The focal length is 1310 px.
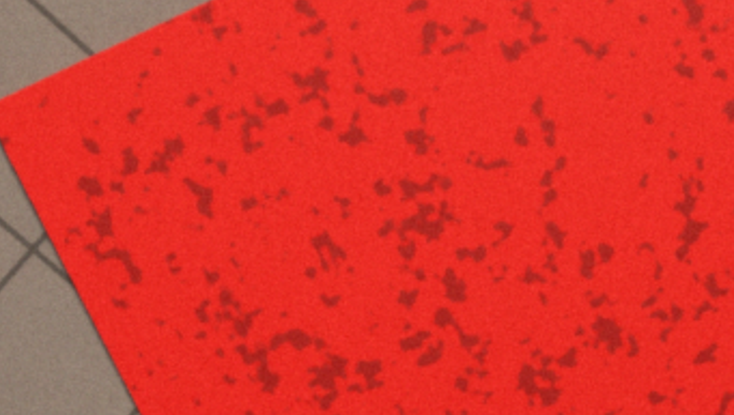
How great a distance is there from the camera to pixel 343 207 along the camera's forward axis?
13.4 centimetres

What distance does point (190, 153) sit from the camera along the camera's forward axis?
0.13 meters

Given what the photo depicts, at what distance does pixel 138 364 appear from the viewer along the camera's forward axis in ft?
0.45

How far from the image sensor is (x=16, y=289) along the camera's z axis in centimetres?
13.5

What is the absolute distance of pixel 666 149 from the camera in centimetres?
13.4

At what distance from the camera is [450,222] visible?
13.5 centimetres

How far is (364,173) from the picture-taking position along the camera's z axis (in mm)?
134

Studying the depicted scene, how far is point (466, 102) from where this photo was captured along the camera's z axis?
0.13 m

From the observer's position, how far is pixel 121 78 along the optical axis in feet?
0.43
